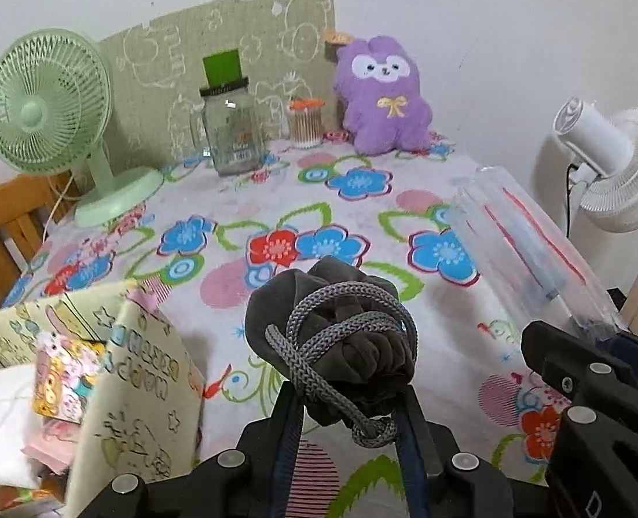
What's the z-distance of the floral counter at pixel (237, 197) from the camera? Tell me briefly.
Approximately 458 mm.
Who's farther from the camera here, the surface at (149, 311) or the patterned fabric bin at pixel (131, 359)? Tell me briefly.
The surface at (149, 311) is deeper.
Of the surface at (169, 348) and the surface at (468, 368), which one is farther from the camera? Tell me briefly.
The surface at (468, 368) is deeper.
Please give distance of the patterned fabric bin at pixel (131, 359) from the floral counter at pixel (237, 197). Tell me briefly.
Roughly 338 mm in a straight line.
distance camera the surface at (299, 6)
Tell me briefly.
Roughly 495 mm from the viewpoint.
camera to the surface at (475, 397) distance pls
Tell me briefly.
The depth is 196 mm.
